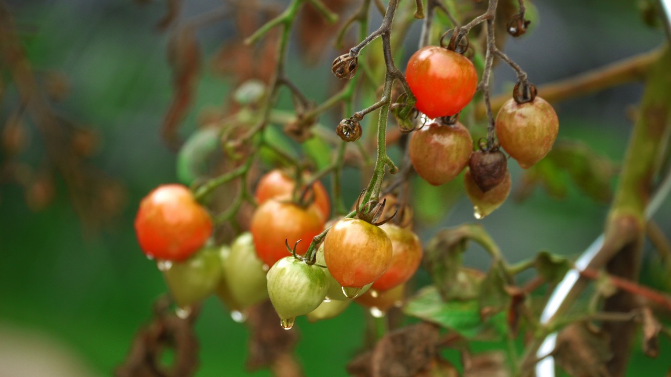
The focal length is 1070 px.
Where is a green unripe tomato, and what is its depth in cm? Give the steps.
Position in the image: (245, 273)
Opposite edges: (239, 235), (249, 305)
Apparent size = sqrt((249 - 239)^2 + (305 - 235)^2) = 71 px
True size ≈ 2.4 cm
Distance = focal length * true size / apparent size = 1070 * 2.4 / 71 = 36.2 cm
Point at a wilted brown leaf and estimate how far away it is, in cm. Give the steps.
Position in the image: (268, 337)
Opposite edges: (267, 300), (268, 366)
Apparent size = sqrt((268 - 267)^2 + (366 - 300)^2) = 66 px
True size ≈ 2.7 cm
Distance = focal length * true size / apparent size = 1070 * 2.7 / 66 = 43.8 cm
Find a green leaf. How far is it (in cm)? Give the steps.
Position in the image: (454, 315)
Opposite edges: (410, 300), (505, 331)
Apparent size = sqrt((505 - 410)^2 + (331 - 300)^2) = 100 px
True size ≈ 3.5 cm
Distance = focal length * true size / apparent size = 1070 * 3.5 / 100 = 37.5 cm
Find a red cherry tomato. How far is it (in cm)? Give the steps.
Position in the image: (172, 223)
Opposite edges: (151, 192), (191, 253)
Apparent size = sqrt((191 - 151)^2 + (253 - 192)^2) = 73 px
True size ≈ 2.6 cm
Distance = focal length * true size / apparent size = 1070 * 2.6 / 73 = 38.1 cm
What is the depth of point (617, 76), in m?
0.461
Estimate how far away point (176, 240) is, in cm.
37.1
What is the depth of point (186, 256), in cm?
37.9
